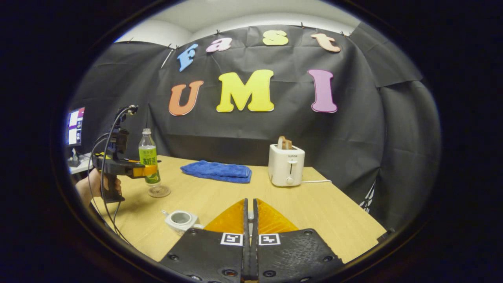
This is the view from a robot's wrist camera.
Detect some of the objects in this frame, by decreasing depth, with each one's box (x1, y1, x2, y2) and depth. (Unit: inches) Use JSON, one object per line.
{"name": "orange letter", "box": [169, 81, 204, 116], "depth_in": 32.1}
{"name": "yellow letter", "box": [216, 70, 274, 112], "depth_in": 27.0}
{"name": "purple letter", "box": [308, 69, 337, 113], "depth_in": 22.8}
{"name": "blue towel", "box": [180, 160, 252, 183], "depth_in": 22.2}
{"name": "white toaster", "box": [268, 144, 305, 187], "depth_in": 18.3}
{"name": "round coaster", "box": [148, 185, 171, 198], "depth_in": 13.5}

